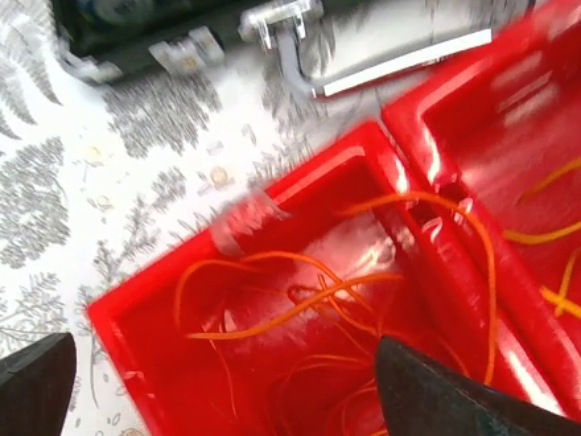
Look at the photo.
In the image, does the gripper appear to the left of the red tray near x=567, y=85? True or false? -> true
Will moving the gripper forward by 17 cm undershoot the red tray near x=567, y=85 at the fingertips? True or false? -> false
